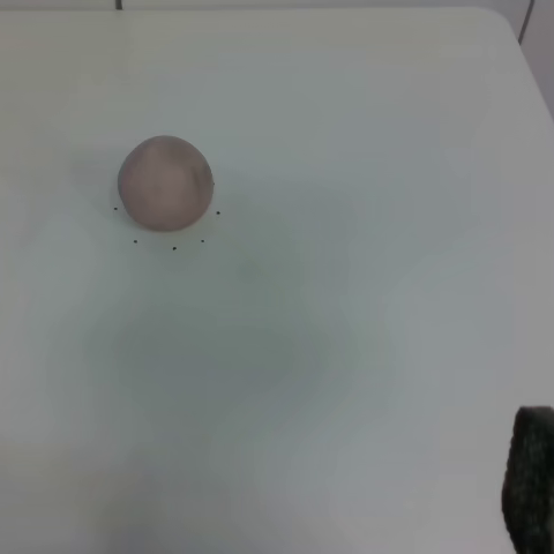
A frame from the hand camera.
Left or right: which way must the jaws travel to line up with the peach? Answer in JSON.
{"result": "left"}
how far forward must the claw go to be level with the peach
Give it in cm. No need to be exact. Answer in JSON.
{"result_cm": 35}
